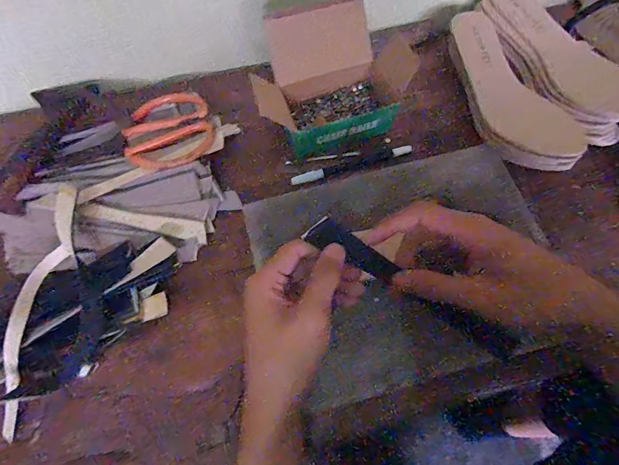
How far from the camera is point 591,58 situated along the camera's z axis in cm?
42.5

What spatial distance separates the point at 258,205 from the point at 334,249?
0.15 meters

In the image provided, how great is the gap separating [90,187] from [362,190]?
0.29 meters

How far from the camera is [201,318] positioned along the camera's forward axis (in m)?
0.35

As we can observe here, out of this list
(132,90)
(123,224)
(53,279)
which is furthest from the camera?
(132,90)

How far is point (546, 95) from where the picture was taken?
421 millimetres

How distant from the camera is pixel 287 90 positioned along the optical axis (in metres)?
0.45

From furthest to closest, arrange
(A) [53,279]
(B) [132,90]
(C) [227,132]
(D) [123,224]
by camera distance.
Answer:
(B) [132,90], (C) [227,132], (D) [123,224], (A) [53,279]

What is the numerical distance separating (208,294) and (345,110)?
0.26m

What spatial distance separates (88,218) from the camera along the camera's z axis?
1.193ft

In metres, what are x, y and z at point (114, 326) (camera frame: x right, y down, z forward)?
(-0.180, 0.087, 0.328)

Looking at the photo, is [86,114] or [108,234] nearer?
[108,234]

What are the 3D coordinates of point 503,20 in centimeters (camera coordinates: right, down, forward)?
(23.8, -26.1, 45.6)

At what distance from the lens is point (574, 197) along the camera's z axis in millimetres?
403

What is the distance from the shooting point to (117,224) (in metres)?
0.37

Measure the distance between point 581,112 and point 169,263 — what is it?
18.41 inches

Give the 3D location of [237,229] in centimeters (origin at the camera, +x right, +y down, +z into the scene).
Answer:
(-7.7, -0.3, 38.2)

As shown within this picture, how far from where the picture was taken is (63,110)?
1.414 ft

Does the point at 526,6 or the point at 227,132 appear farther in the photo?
the point at 526,6

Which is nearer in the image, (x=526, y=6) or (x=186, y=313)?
(x=186, y=313)

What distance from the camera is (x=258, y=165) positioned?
41.2cm

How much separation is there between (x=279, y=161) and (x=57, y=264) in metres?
0.24

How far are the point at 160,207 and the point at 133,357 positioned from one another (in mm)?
149
